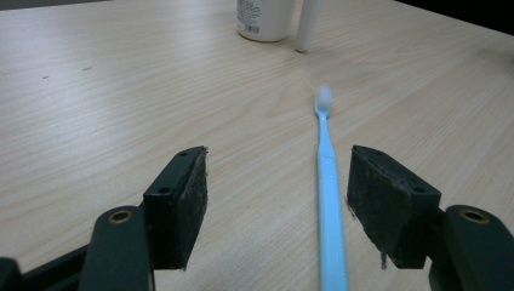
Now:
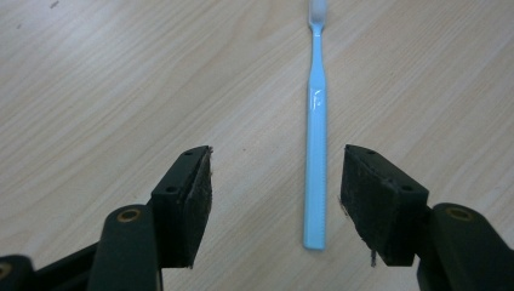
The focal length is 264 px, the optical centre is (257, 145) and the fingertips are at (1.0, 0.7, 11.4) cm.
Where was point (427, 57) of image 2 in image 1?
[424, 150]
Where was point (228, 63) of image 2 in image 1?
[239, 130]
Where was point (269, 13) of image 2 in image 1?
[280, 100]
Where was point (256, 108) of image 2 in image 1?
[263, 169]
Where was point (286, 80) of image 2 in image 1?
[295, 150]
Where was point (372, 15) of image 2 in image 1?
[370, 114]
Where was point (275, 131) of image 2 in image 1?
[284, 193]
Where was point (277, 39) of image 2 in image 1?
[286, 118]
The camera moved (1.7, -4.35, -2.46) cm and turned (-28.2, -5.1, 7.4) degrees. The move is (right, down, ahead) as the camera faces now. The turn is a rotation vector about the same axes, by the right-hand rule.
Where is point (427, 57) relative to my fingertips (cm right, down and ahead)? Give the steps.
In image 1: (424, 150)
Lens distortion: small
Without the rotation = (424, 150) rotated by (28.2, 5.1, -7.4) degrees = (478, -25)
Disparity in y = -25 − 57 = -82 px
Pixels from centre = -25 − 145 = -170 px
Depth = (focal length × move down − pixels from centre × move ahead) ÷ disparity = (264 × (-4.35) − (-170) × (-2.46)) ÷ (-82) = (-1148.4 − 418.2) ÷ (-82) = -1566.6 ÷ (-82) = 19.1 cm
Right of the camera ≈ 12.4 cm
Down from the camera ≈ -6.5 cm
From the fingertips = (right, down, depth) − fingertips = (12.4, -6.5, 19.1) − (1.0, 0.7, 11.4) = (11.4, -7.2, 7.7) cm
Between the fingers? no
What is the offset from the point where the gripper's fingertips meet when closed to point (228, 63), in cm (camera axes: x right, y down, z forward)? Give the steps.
In image 1: (239, 130)
Lens distortion: small
Without the rotation = (239, 130) rotated by (28.2, 5.1, -7.4) degrees = (250, -14)
Disparity in y = -14 − 63 = -77 px
Pixels from centre = -14 − 145 = -159 px
Depth = (focal length × move down − pixels from centre × move ahead) ÷ disparity = (264 × (-4.35) − (-159) × (-2.46)) ÷ (-77) = (-1148.4 − 391.14) ÷ (-77) = -1539.54 ÷ (-77) = 20.0 cm
Right of the camera = (x − centre x) × depth ÷ focal length = (228 − 257) × 20.0 ÷ 264 = -2.2 cm
Down from the camera = (y − centre y) × depth ÷ focal length = (63 − 145) × 20.0 ÷ 264 = -6.2 cm
From the fingertips = (right, down, depth) − fingertips = (-2.2, -6.2, 20.0) − (1.0, 0.7, 11.4) = (-3.2, -6.9, 8.6) cm
Between the fingers? no
